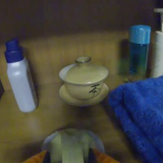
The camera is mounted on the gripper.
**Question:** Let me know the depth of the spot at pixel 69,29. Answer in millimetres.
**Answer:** Maybe 310 millimetres.

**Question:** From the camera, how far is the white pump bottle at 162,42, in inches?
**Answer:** Approximately 10.9 inches.

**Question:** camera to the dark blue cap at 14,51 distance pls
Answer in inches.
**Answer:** About 8.7 inches from the camera.

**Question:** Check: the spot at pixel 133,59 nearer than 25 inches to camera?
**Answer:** yes

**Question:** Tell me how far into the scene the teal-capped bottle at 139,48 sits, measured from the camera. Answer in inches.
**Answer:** Estimated at 10.5 inches.

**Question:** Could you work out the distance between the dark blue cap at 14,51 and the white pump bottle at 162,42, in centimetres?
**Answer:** Around 26.6 centimetres.

